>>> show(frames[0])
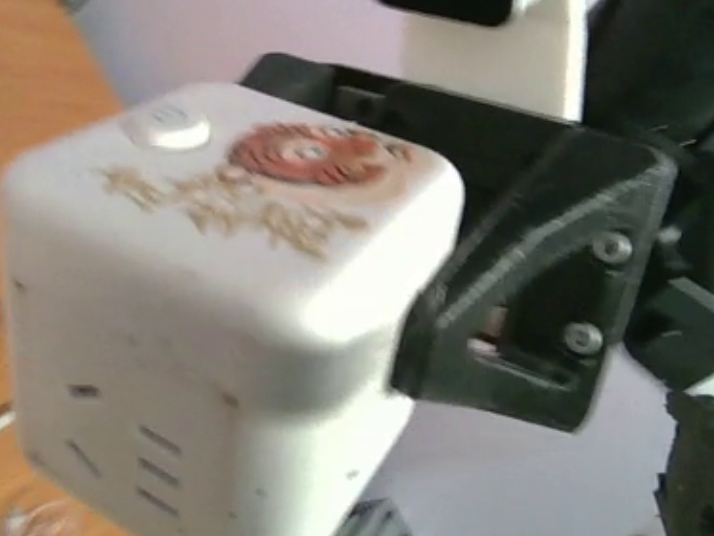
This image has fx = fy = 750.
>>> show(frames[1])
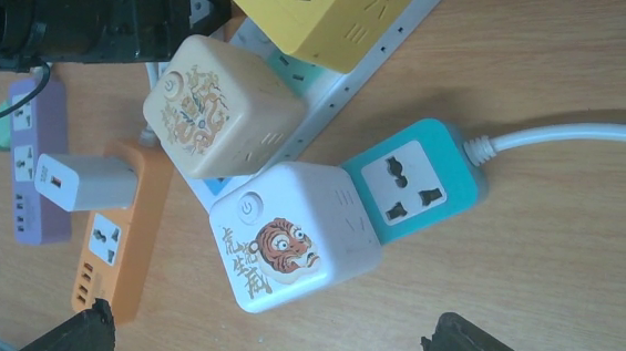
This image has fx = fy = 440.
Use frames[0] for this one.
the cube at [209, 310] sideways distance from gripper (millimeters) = 13 left
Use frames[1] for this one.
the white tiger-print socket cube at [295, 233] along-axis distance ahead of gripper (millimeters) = 85
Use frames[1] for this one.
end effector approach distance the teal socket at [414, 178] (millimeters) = 124
